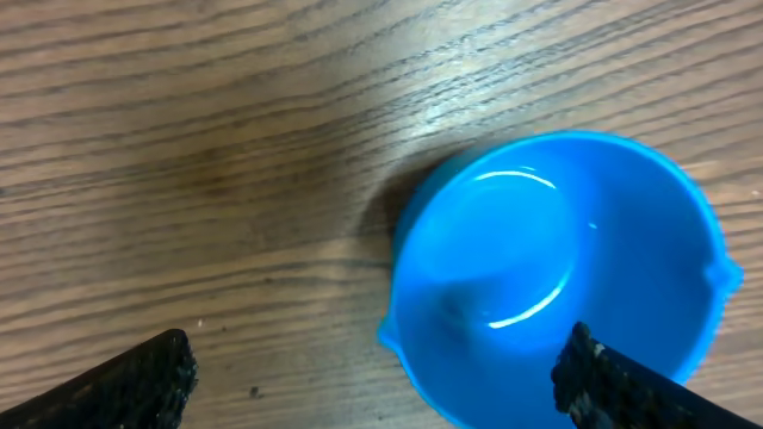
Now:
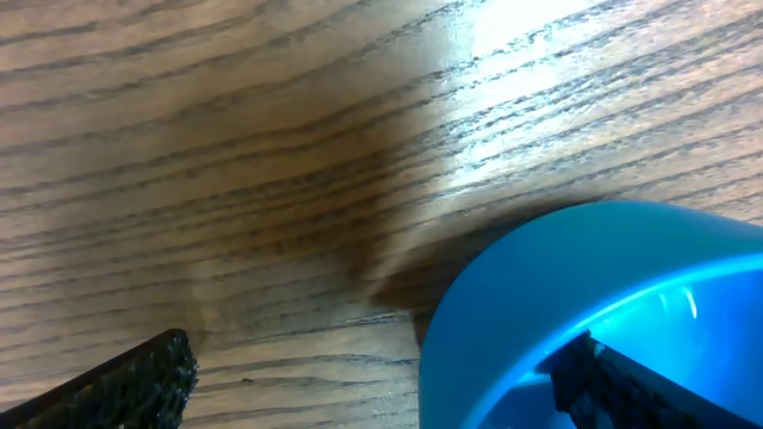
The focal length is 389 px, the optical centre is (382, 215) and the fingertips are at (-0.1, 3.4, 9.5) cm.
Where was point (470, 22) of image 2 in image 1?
[423, 28]
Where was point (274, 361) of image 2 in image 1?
[289, 264]
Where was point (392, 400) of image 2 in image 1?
[374, 296]
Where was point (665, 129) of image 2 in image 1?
[549, 99]
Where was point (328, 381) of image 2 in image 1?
[327, 280]
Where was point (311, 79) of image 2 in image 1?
[322, 62]
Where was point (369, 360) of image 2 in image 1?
[357, 263]
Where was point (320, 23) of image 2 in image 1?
[328, 26]
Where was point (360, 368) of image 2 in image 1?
[351, 270]
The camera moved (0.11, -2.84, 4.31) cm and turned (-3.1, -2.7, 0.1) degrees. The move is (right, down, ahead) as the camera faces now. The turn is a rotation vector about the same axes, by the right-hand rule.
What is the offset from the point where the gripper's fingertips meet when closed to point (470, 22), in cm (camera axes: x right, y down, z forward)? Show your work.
In image 1: (423, 28)
Lens distortion: small
Without the rotation = (423, 28) rotated by (3.1, 2.7, -0.1) degrees = (443, 0)
Shift in x = 443 − 470 = -27 px
Pixels from centre = 443 − 382 = 61 px
Depth = (focal length × move right − pixels from centre × move ahead) ÷ shift = (389 × 0.11 − 61 × 4.31) ÷ (-27) = (42.79 − 262.91) ÷ (-27) = -220.12 ÷ (-27) = 8.2 cm
Right of the camera = (x − centre x) × depth ÷ focal length = (470 − 382) × 8.2 ÷ 389 = 1.9 cm
Down from the camera = (y − centre y) × depth ÷ focal length = (22 − 215) × 8.2 ÷ 389 = -4.1 cm
From the fingertips = (right, down, depth) − fingertips = (1.9, -4.1, 8.2) − (-0.1, 3.4, 9.5) = (2.0, -7.5, -1.3) cm
Between the fingers? no
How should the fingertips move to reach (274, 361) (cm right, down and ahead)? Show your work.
In image 1: (289, 264)
Lens distortion: small
Without the rotation = (289, 264) rotated by (3.1, 2.7, -0.1) degrees = (309, 243)
Shift in y = 243 − 361 = -118 px
Pixels from centre = 243 − 215 = 28 px
Depth = (focal length × move down − pixels from centre × move ahead) ÷ shift = (389 × (-2.84) − 28 × 4.31) ÷ (-118) = (-1104.76 − 120.68) ÷ (-118) = -1225.44 ÷ (-118) = 10.4 cm
Right of the camera = (x − centre x) × depth ÷ focal length = (274 − 382) × 10.4 ÷ 389 = -2.9 cm
Down from the camera = (y − centre y) × depth ÷ focal length = (361 − 215) × 10.4 ÷ 389 = 3.9 cm
From the fingertips = (right, down, depth) − fingertips = (-2.9, 3.9, 10.4) − (-0.1, 3.4, 9.5) = (-2.8, 0.5, 0.9) cm
Between the fingers? maybe
